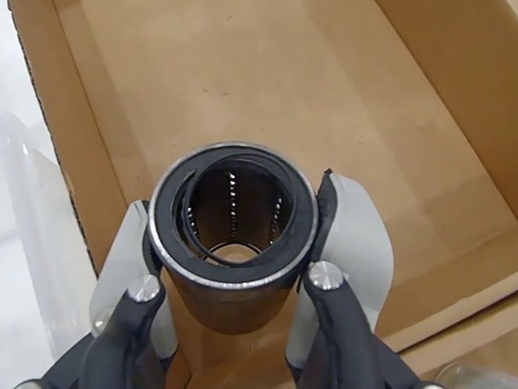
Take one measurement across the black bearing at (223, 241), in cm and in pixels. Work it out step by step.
Real size: about 5.1 cm
Opposite edges: (169, 272), (313, 191)
Size in pixels = sqrt((313 - 169)^2 + (272 - 191)^2) = 165 px
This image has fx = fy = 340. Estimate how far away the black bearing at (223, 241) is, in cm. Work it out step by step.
Depth = focal length * real size / size in pixels = 340 * 5.1 / 165 = 10.5 cm
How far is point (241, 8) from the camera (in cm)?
22.8
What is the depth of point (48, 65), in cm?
17.8
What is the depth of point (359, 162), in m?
0.200
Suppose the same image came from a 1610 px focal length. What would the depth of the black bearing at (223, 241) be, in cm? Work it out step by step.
Depth = focal length * real size / size in pixels = 1610 * 5.1 / 165 = 49.8 cm
